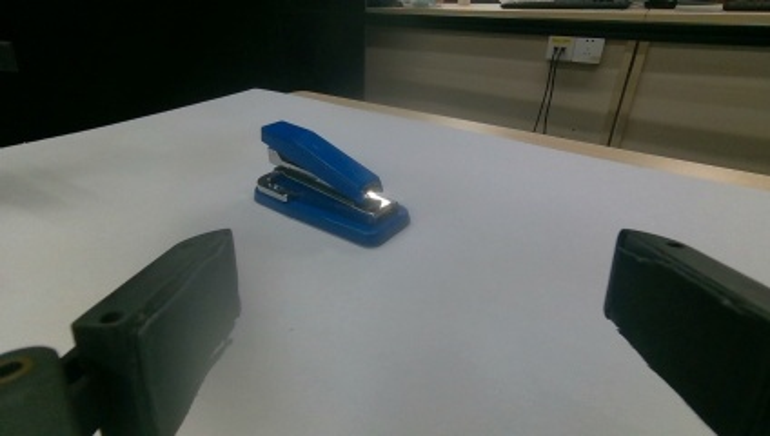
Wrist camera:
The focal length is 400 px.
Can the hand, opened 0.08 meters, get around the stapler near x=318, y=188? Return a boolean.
true

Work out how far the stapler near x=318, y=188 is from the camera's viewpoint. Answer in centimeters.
about 30 centimeters

